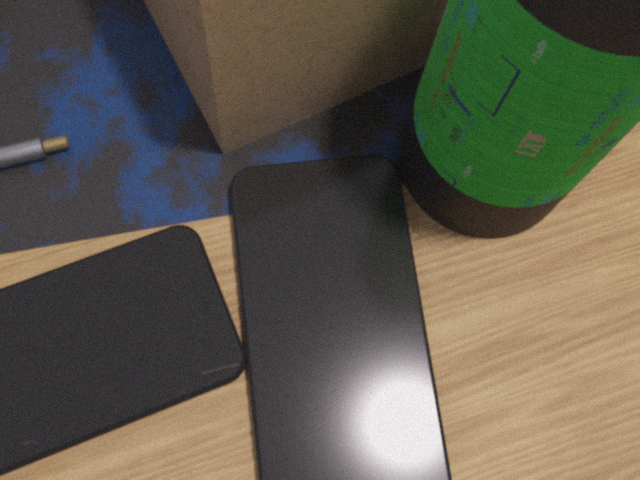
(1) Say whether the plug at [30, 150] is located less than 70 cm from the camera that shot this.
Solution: yep
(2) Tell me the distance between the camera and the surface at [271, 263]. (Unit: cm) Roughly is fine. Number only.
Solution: 32
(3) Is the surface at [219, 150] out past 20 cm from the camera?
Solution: yep
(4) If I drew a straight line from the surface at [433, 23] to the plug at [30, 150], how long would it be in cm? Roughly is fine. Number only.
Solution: 18
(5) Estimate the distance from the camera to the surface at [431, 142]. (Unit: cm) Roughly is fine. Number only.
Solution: 30
